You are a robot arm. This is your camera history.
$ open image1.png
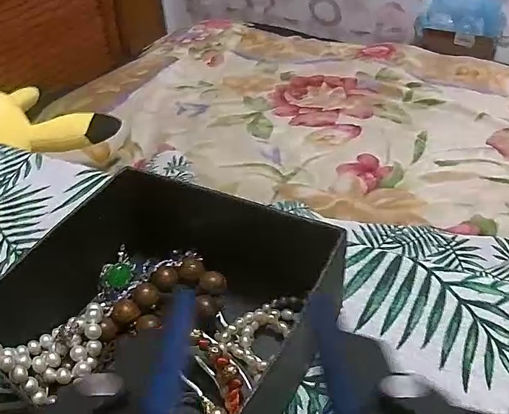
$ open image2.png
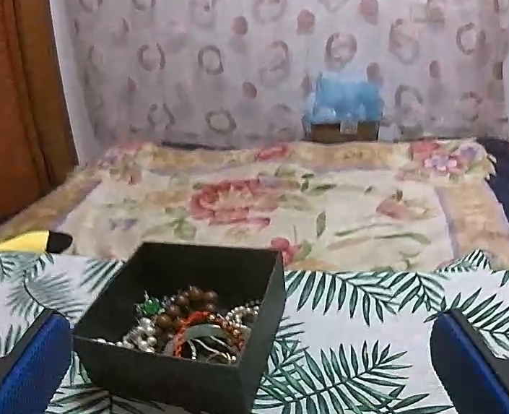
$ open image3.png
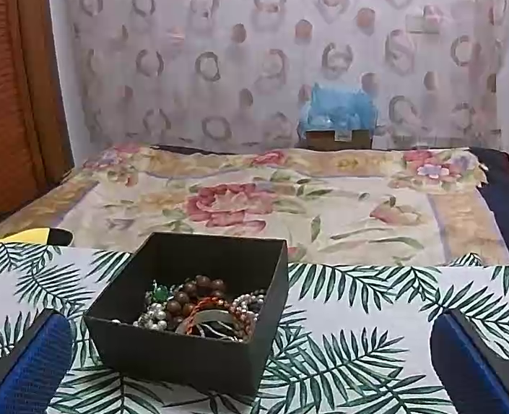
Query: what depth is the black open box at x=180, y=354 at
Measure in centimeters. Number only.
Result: 29.2
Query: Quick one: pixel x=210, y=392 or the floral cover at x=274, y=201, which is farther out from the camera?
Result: floral cover at x=274, y=201
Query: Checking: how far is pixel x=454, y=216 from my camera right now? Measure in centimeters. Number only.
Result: 108.0
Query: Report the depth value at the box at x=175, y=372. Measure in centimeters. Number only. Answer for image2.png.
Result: 26.9
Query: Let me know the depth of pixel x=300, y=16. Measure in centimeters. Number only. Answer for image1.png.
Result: 195.8
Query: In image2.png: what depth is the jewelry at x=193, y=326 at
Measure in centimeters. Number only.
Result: 33.7
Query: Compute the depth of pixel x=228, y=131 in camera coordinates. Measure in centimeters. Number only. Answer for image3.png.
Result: 226.8
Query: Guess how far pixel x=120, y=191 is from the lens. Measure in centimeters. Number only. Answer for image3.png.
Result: 135.0
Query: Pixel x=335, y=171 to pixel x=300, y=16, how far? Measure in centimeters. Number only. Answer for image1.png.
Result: 143.9
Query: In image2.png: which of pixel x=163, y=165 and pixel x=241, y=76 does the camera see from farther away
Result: pixel x=241, y=76
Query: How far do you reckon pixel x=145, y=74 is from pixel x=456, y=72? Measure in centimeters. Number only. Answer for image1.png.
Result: 83.9
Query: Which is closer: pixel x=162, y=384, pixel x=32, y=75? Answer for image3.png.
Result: pixel x=162, y=384
